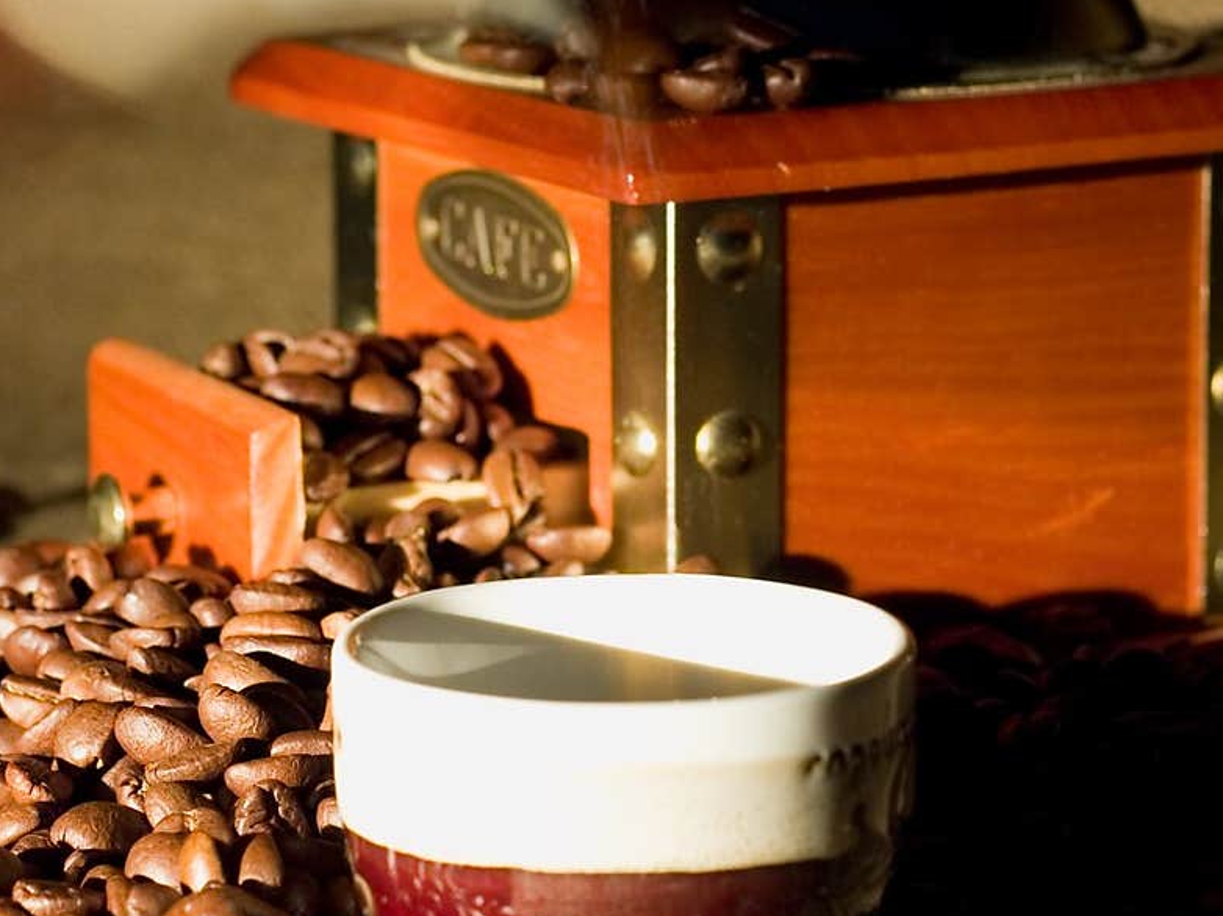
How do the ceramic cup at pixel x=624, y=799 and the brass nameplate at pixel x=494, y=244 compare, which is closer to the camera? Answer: the ceramic cup
